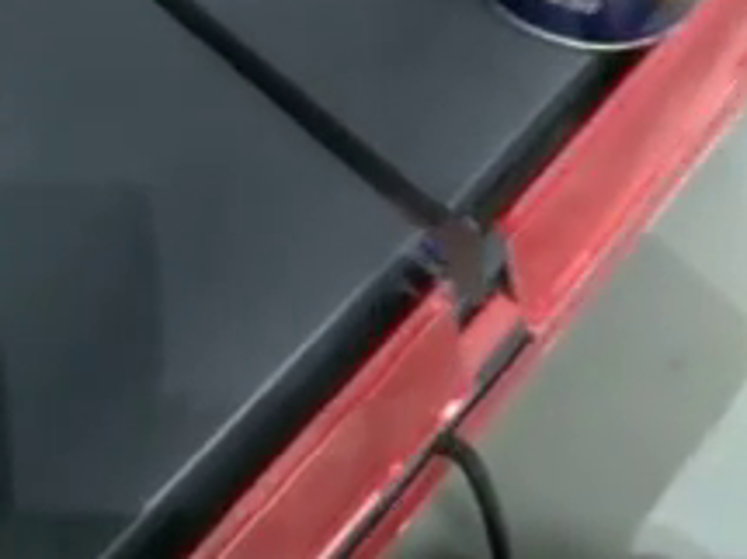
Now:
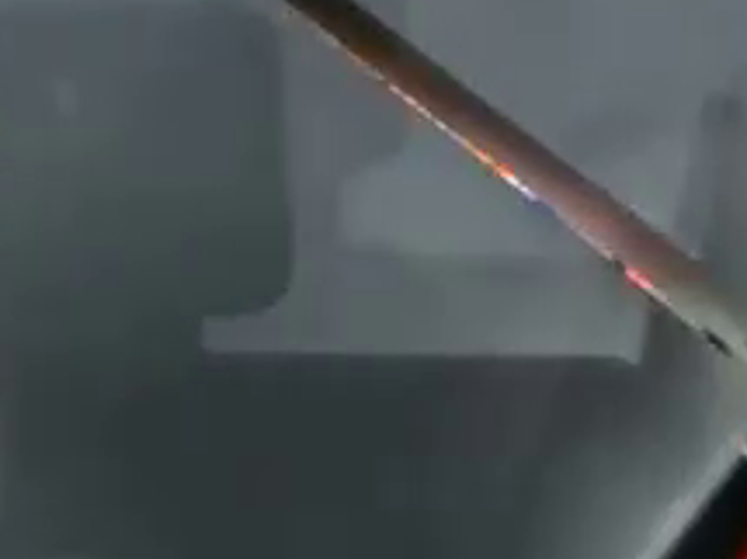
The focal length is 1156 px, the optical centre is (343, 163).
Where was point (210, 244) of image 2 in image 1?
[85, 119]
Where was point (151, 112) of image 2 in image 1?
[55, 43]
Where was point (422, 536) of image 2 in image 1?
[201, 289]
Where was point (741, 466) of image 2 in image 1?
[396, 262]
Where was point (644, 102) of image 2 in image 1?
[356, 63]
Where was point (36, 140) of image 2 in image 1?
out of view
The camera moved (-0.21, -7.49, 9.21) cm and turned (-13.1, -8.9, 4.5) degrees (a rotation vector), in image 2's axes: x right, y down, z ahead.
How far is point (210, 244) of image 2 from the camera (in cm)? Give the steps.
In image 1: (85, 119)
Lens distortion: small
Corrected for the turn = (85, 119) rotated by (13.1, 8.9, -4.5) degrees = (251, -135)
Disparity in y = -135 - 244 = -379 px
Pixels from centre = -135 - 163 = -298 px
Depth = (focal length · move down - pixels from centre · move ahead) / disparity = (1156 · (-7.49) - (-298) · 9.21) / (-379) = (-8658.44 - (-2744.58)) / (-379) = -5913.86 / (-379) = 15.6 cm
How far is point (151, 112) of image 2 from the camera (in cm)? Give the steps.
In image 1: (55, 43)
Lens distortion: small
Corrected for the turn = (55, 43) rotated by (13.1, 8.9, -4.5) degrees = (212, -212)
Disparity in y = -212 - 112 = -324 px
Pixels from centre = -212 - 163 = -375 px
Depth = (focal length · move down - pixels from centre · move ahead) / disparity = (1156 · (-7.49) - (-375) · 9.21) / (-324) = (-8658.44 - (-3453.75)) / (-324) = -5204.69 / (-324) = 16.1 cm
